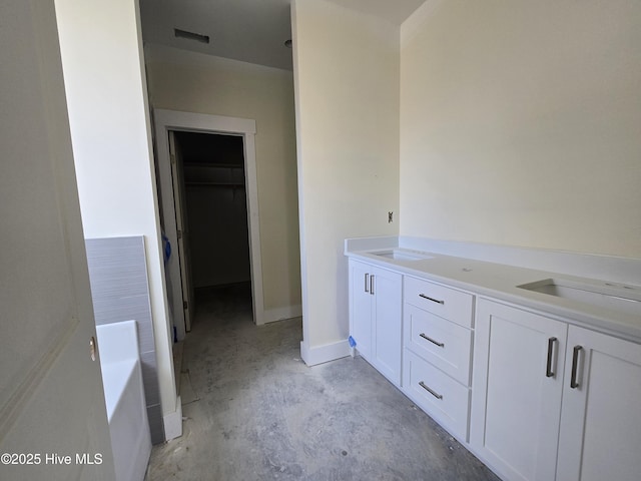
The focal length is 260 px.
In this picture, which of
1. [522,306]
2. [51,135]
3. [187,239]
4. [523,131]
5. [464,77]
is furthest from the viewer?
[187,239]

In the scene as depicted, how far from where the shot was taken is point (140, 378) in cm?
129

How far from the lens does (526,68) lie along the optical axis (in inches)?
54.8

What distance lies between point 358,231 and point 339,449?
143cm

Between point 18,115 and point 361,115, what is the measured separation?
2.04m

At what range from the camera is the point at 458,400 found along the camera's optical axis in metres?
1.27

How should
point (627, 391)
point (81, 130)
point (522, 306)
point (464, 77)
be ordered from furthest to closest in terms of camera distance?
point (464, 77) → point (81, 130) → point (522, 306) → point (627, 391)

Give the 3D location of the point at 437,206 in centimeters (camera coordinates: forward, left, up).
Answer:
(198, -88, 25)

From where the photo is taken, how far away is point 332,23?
191 cm

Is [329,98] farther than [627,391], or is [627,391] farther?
[329,98]

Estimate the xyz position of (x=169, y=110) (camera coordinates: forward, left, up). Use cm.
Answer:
(233, 134, 116)

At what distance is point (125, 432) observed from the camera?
104 cm

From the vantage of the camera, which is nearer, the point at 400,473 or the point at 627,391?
the point at 627,391

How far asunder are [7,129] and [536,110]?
192cm

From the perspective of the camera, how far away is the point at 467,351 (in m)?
1.21

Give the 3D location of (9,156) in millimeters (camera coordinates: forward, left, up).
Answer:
(358, 427, 115)

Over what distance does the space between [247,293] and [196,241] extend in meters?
1.19

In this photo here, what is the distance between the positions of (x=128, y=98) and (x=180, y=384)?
1822 millimetres

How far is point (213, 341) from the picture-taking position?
8.18ft

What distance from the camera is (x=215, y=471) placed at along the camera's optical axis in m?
1.25

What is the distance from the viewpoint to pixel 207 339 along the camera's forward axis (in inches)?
99.7

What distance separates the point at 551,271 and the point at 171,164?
9.59 ft
